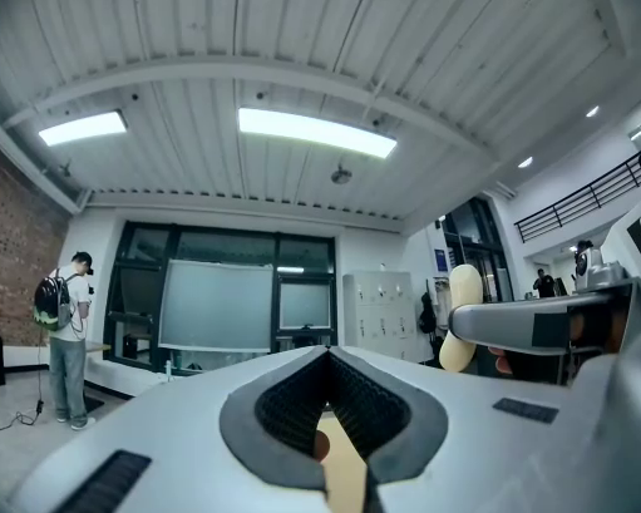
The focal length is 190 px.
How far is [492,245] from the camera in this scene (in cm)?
453.6

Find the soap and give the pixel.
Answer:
(464, 285)

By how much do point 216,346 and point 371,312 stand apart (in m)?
2.09

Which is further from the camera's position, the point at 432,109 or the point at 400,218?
the point at 400,218

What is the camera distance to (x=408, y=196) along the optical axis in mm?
2504

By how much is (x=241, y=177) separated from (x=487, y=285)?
19.713ft

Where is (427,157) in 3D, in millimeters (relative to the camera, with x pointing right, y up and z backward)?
(1174, 1096, -1777)

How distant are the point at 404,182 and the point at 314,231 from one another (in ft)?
4.93

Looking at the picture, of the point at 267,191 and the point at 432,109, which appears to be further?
the point at 267,191

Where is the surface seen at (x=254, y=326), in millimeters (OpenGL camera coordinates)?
(-917, -971, -2451)

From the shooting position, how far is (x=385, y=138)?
4.009ft

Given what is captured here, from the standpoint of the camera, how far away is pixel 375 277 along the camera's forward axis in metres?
2.30

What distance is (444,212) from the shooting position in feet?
8.21

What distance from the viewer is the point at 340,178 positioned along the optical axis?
1646 mm

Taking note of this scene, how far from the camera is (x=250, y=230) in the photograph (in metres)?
2.87

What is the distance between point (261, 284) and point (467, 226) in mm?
5499

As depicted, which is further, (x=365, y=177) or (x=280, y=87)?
(x=365, y=177)

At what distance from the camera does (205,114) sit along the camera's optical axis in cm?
127.1
